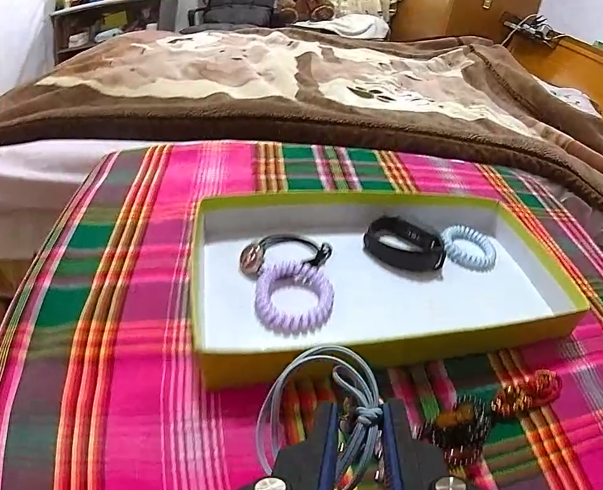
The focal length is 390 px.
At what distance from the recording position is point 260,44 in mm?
1285

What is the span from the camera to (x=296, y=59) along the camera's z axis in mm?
1208

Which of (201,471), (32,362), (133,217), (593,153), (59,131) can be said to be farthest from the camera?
(593,153)

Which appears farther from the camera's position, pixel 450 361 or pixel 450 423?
pixel 450 361

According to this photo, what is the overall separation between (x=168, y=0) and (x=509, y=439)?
2.59 metres

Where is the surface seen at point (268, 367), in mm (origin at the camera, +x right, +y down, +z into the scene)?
(-18, 62, 193)

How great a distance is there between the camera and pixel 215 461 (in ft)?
0.55

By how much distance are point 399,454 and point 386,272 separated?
21.2cm

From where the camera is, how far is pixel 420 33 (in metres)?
1.98

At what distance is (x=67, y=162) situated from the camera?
19.31 inches

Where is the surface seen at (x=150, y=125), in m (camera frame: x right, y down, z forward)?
(-0.231, -0.186, 0.545)

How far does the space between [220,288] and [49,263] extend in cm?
14.7

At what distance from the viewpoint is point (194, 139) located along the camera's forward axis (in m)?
0.56

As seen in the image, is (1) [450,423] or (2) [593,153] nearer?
(1) [450,423]

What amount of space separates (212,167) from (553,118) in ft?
3.62

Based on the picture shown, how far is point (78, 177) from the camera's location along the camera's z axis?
0.48 m

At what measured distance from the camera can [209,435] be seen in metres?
0.18

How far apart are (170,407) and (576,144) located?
1056 millimetres

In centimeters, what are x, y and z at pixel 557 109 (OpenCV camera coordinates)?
(77.1, -46.8, 98.6)

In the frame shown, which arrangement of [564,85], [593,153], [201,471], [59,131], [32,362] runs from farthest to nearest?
1. [564,85]
2. [593,153]
3. [59,131]
4. [32,362]
5. [201,471]

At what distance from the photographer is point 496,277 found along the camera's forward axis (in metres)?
0.30

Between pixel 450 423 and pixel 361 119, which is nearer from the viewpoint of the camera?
pixel 450 423
